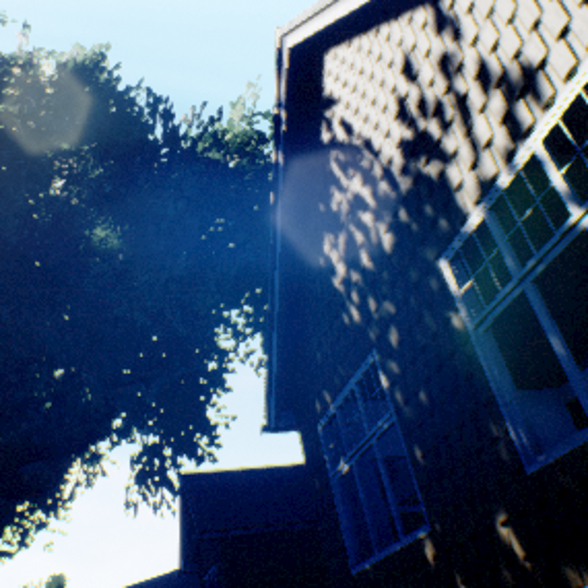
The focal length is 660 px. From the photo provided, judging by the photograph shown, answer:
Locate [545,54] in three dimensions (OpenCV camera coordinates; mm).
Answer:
(1963, -1913, 5379)

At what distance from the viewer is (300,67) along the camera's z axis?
1045 cm

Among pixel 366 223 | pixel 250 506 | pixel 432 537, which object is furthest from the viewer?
pixel 250 506

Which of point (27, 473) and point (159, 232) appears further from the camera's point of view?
point (27, 473)

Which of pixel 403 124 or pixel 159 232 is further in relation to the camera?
pixel 159 232

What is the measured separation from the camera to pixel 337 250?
32.8 ft

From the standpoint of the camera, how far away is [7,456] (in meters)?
26.8

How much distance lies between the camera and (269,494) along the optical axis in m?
23.1

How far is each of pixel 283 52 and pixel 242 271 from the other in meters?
19.4

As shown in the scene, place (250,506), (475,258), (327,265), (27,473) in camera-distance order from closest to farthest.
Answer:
(327,265)
(475,258)
(250,506)
(27,473)

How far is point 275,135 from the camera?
35.3 ft

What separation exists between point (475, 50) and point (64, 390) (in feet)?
73.8

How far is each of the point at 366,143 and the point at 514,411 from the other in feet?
12.1

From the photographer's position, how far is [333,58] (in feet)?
30.8

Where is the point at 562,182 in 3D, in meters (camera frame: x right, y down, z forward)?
(2.01, -0.90, 5.44)

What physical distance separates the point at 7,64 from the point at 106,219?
737 cm

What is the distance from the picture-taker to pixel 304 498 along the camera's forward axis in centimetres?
2299

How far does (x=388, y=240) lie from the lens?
8367 millimetres

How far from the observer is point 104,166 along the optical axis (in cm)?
2927

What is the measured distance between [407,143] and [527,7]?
2.34m

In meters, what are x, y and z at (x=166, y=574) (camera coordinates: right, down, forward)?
(-7.65, 15.53, 41.19)

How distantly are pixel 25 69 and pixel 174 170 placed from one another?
24.9 feet
